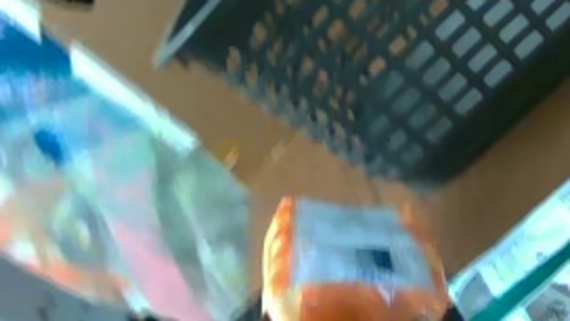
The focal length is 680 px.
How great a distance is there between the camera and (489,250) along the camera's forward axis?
53.3cm

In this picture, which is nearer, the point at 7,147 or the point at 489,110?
the point at 489,110

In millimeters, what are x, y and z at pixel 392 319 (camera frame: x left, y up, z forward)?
(-12, -18, 77)

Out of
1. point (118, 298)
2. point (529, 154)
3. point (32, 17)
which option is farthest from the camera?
point (118, 298)

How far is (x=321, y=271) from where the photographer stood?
0.08 meters

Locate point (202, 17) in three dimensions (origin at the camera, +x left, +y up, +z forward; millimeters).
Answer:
(62, 111, 527)

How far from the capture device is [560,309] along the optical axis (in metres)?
0.42

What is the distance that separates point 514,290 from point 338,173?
1.330 ft

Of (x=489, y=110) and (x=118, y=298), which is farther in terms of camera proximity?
(x=118, y=298)

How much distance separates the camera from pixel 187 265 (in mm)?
1168

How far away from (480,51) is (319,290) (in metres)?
0.53

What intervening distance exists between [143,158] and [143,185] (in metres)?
0.05

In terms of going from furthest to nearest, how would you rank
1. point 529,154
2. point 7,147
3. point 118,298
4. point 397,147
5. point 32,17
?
point 118,298, point 7,147, point 32,17, point 397,147, point 529,154

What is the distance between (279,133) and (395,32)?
53.4 centimetres

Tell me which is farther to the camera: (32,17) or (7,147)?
(7,147)

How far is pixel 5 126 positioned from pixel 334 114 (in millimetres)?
667

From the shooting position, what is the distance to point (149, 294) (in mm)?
1182

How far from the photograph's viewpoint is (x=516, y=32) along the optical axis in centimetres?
56.3

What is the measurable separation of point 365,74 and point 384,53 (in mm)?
24

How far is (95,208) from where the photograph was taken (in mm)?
1128

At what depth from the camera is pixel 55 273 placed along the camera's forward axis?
1160 mm

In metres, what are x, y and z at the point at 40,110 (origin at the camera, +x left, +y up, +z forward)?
(0.366, 0.078, 1.065)

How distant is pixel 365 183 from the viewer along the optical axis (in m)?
0.77
